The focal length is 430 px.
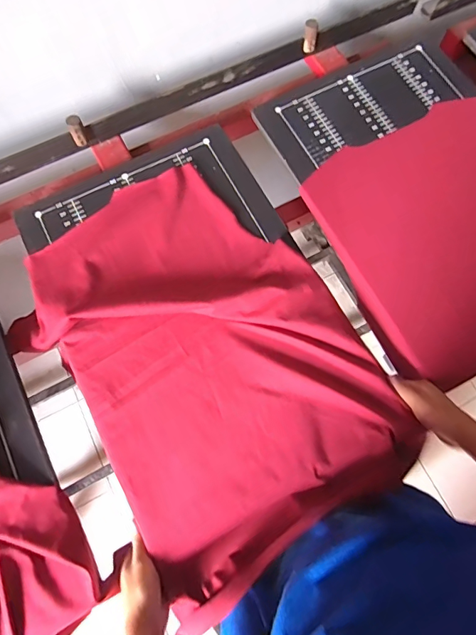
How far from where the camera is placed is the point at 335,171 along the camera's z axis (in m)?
0.78

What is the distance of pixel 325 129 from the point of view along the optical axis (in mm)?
789

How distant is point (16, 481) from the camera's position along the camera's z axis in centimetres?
60.6

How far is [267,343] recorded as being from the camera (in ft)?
2.16

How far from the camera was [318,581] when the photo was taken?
427 millimetres

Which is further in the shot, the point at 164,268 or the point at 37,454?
the point at 164,268

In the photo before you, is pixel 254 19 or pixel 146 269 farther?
pixel 254 19

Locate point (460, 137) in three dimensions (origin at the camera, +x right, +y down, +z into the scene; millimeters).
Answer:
(424, -344, 795)

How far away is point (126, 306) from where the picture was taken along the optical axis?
0.67 m

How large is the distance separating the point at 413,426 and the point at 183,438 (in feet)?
1.10

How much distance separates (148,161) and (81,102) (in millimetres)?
190

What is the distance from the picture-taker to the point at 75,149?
2.501 ft

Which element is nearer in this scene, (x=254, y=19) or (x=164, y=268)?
(x=164, y=268)

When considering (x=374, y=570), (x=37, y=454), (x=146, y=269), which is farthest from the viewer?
(x=146, y=269)

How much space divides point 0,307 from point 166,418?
37.8 cm

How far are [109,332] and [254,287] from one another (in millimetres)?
236

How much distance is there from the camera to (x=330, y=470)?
0.61 meters

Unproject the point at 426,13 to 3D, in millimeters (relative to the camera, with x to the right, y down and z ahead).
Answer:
(413, -667, 898)

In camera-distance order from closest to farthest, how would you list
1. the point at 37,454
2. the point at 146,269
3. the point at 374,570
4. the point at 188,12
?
the point at 374,570 < the point at 37,454 < the point at 146,269 < the point at 188,12

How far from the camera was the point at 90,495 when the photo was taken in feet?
4.81

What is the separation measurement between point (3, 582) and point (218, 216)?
59.6cm

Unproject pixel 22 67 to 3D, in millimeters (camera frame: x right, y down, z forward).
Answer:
(-367, -426, 708)

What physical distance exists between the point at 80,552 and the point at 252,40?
0.97m
